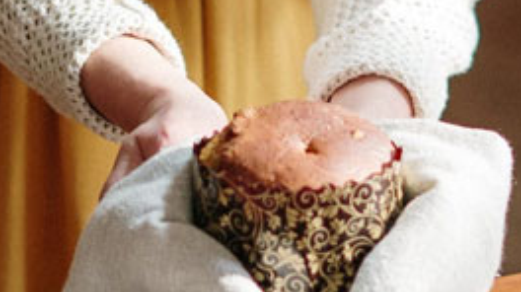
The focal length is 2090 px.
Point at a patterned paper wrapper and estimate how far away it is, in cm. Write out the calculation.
Position in the image: (300, 239)
Edge pixels: (196, 223), (372, 247)
Size in the image = sqrt((372 - 196)**2 + (247 - 223)**2) = 178 px
Actual size ~ 11.4 cm
Distance from the camera = focal length * actual size / size in the image = 2090 * 11.4 / 178 = 133.9 cm
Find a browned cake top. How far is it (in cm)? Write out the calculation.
Position in the image: (297, 146)
Edge pixels: (198, 148), (391, 145)
Size in the image = sqrt((391 - 198)**2 + (148 - 145)**2) = 193 px
Actual size ~ 12.6 cm
Distance from the camera = focal length * actual size / size in the image = 2090 * 12.6 / 193 = 136.4 cm
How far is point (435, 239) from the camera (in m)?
1.339
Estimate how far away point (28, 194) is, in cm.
184.0
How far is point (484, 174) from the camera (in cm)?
140.3
